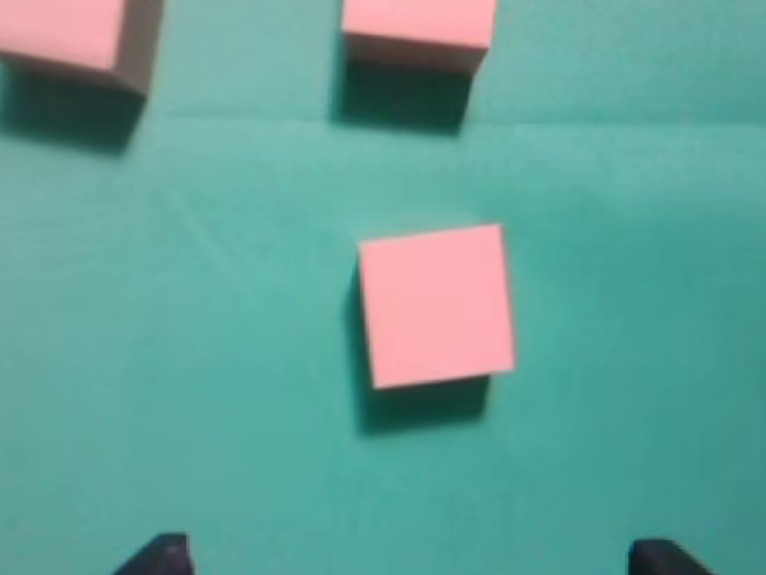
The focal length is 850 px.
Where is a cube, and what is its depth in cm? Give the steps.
Position in the image: (434, 286)
Endpoints: (428, 233), (446, 379)
Size in pixels = √((446 - 428)² + (379 - 233)²) = 147 px
Real size ≈ 3.0 cm
Depth = focal length · real size / size in pixels = 850 · 3.0 / 147 = 17.3 cm
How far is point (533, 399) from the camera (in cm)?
20.7
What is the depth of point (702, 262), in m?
0.205
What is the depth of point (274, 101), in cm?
19.4
